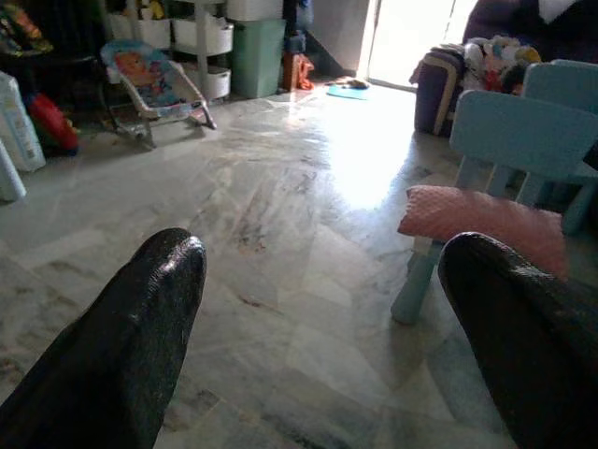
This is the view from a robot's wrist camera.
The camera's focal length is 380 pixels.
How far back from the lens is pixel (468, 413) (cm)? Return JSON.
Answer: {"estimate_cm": 95.2}
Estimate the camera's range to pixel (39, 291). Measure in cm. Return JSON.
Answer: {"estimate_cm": 113.9}
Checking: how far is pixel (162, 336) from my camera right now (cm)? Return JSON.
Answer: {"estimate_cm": 7.5}
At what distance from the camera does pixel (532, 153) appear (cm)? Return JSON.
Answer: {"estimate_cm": 107.0}
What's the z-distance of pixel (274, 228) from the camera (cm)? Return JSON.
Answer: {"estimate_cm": 151.0}
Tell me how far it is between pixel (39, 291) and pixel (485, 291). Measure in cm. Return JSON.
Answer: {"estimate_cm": 135.5}
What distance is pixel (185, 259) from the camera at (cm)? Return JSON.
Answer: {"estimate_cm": 9.0}
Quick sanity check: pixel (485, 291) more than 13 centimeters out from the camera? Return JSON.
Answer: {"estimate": false}
